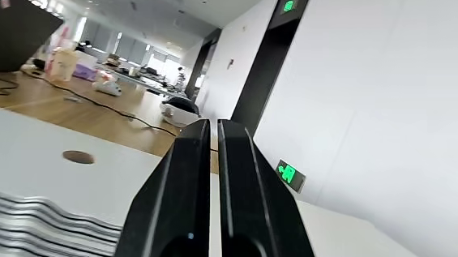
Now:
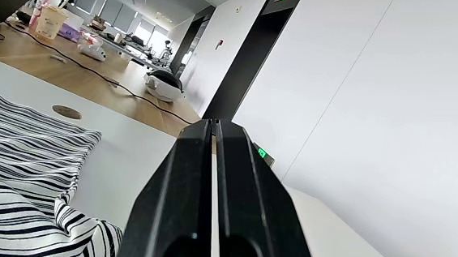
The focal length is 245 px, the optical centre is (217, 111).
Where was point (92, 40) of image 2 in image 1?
[107, 77]
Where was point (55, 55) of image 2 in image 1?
[70, 96]
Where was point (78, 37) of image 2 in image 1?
[93, 76]
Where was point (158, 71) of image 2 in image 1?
[173, 98]
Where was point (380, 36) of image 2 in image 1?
[400, 31]
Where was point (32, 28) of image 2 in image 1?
[48, 73]
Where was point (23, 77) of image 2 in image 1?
[33, 124]
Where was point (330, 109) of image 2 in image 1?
[358, 115]
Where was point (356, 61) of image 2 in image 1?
[378, 60]
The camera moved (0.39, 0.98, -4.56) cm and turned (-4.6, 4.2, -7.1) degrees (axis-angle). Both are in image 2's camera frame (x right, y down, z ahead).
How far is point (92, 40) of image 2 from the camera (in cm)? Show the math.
In image 1: (107, 77)
Lens distortion: small
With the camera's turn undone = (107, 77) rotated by (4.6, -4.2, 7.1) degrees = (89, 40)
Parallax in x = 89 - 92 = -3 px, too small to triangulate
Depth by eye: about 116.8 cm
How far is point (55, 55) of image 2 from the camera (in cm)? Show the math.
In image 1: (70, 96)
Lens distortion: small
With the camera's turn undone = (70, 96) rotated by (4.6, -4.2, 7.1) degrees = (47, 55)
Parallax in x = 47 - 55 = -8 px, too small to triangulate
Depth by eye: about 76.0 cm
